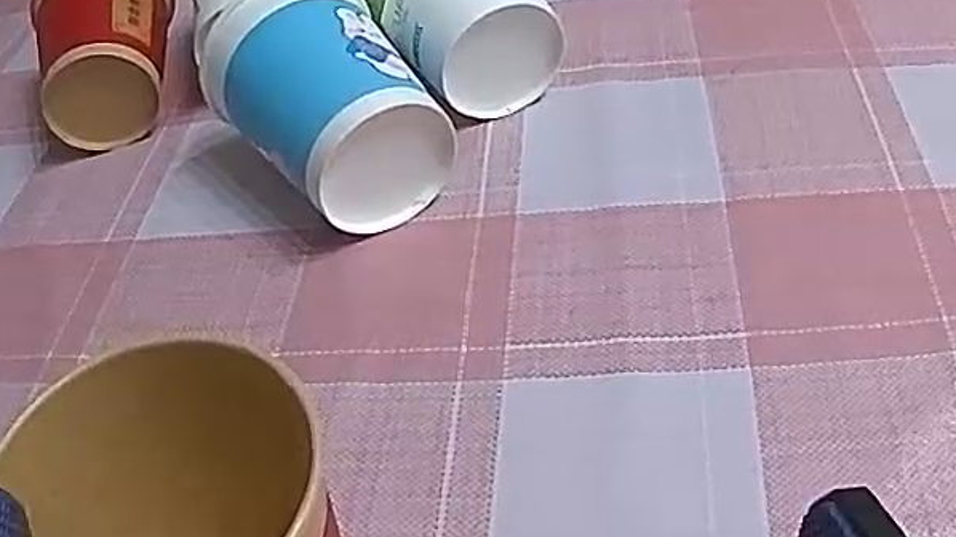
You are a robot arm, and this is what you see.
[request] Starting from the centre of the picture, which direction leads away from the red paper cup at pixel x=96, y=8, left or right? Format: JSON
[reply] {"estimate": "right"}
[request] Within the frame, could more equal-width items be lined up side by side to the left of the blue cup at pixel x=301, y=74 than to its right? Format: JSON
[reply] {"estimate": "no"}
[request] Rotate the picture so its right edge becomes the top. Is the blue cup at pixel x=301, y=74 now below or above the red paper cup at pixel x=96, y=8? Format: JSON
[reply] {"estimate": "above"}
